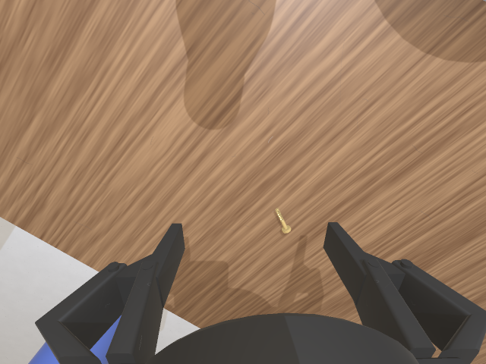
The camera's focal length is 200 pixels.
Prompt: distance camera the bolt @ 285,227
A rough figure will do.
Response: 16 centimeters

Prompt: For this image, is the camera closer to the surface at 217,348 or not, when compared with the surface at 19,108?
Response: yes

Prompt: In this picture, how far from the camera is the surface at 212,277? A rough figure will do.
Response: 19 centimeters

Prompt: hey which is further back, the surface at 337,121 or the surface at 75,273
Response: the surface at 75,273

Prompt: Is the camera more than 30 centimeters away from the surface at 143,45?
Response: no

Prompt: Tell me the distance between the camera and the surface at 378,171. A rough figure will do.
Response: 15 centimeters

